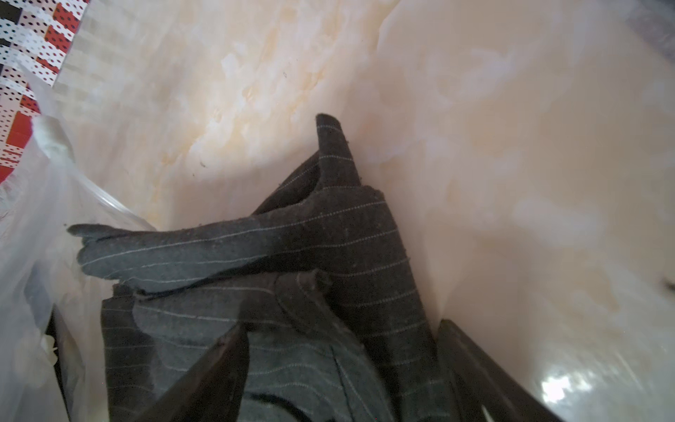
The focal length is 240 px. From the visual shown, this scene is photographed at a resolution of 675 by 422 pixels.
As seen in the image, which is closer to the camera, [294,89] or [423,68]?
[423,68]

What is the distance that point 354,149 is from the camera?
0.382ft

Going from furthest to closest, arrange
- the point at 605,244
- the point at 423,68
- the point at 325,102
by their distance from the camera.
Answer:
the point at 325,102 → the point at 423,68 → the point at 605,244

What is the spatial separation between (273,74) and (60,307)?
35.1 centimetres

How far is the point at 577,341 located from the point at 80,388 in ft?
1.295

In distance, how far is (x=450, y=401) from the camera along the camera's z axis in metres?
0.086

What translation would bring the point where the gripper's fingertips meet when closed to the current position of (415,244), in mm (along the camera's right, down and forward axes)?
(33, -36, 9)

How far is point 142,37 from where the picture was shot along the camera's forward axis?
20.3 centimetres

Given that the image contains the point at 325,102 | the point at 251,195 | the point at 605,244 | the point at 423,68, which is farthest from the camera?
the point at 251,195

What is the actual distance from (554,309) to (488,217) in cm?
3.6

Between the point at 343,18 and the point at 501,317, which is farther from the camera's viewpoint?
the point at 343,18

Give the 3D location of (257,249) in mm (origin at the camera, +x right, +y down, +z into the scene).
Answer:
(-38, 18, 109)

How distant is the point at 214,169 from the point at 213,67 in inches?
2.57

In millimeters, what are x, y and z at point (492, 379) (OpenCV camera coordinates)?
(44, 46, 68)

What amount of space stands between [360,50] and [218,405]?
0.148 metres

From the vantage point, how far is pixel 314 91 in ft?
0.414

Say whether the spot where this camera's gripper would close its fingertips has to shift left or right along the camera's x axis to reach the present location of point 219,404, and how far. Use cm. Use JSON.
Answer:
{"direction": "left", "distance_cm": 4.1}

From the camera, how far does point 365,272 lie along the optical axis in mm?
94

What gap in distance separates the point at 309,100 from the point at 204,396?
0.124 meters

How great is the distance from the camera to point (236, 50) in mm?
152

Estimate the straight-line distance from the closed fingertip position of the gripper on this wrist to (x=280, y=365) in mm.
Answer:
36

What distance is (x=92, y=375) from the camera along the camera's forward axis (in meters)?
0.226

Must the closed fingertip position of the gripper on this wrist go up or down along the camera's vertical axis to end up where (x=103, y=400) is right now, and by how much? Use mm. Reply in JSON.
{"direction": "down", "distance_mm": 112}

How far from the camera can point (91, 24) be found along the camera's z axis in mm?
264

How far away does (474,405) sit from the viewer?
79 mm

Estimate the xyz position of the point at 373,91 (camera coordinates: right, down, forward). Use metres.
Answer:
(0.017, -0.052, 0.112)

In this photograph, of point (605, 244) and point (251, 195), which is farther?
point (251, 195)
